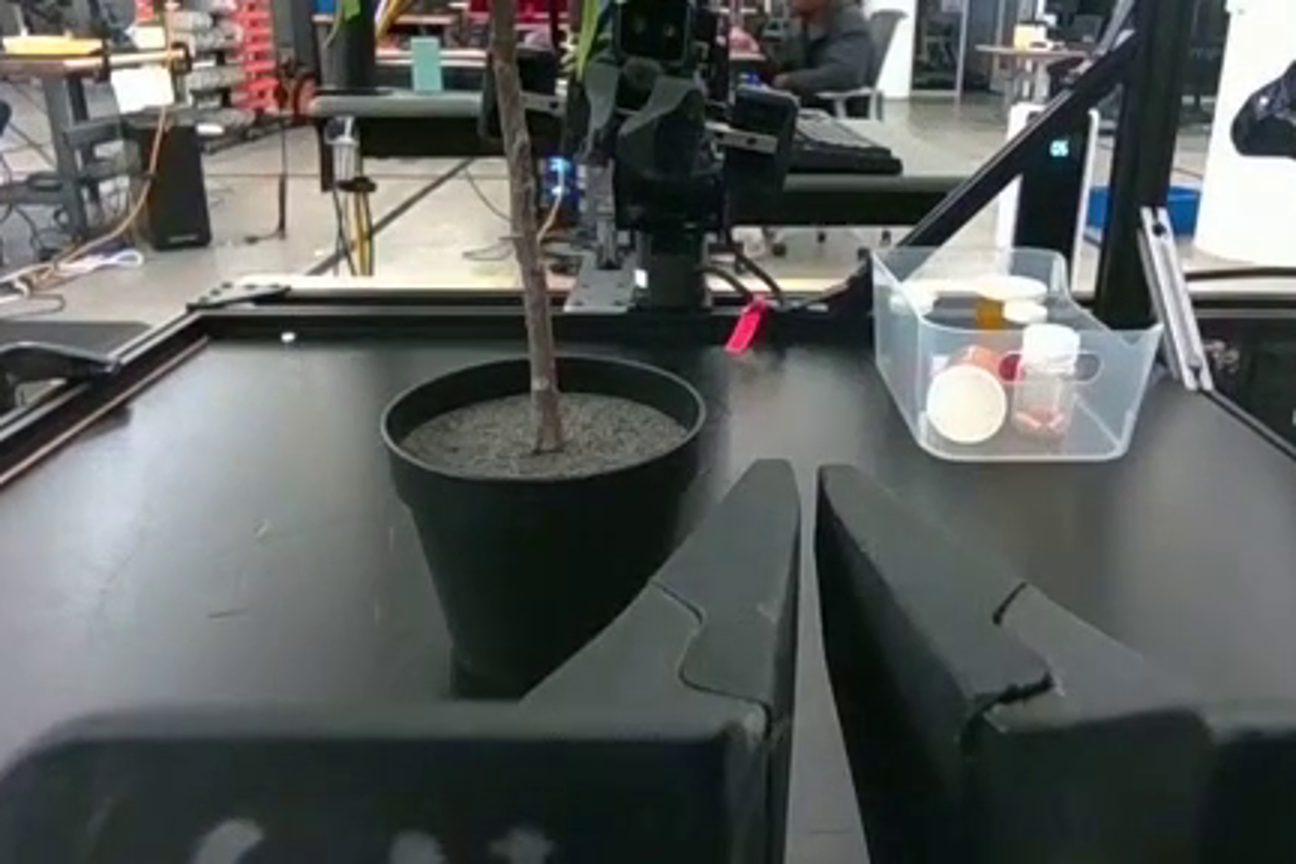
When the plant pot @ (547, 547) is moved to the white cap @ (967, 403), does it go right or left in the photo? right
Seen from the camera, does the white cap @ (967, 403) appear farther or closer than the plant pot @ (547, 547)? farther
From this view, does the white cap @ (967, 403) appear narrower than 10 cm? Yes or no? yes
With the white cap @ (967, 403) as the fixed target, is the plant pot @ (547, 547) moved down or up in the image? up
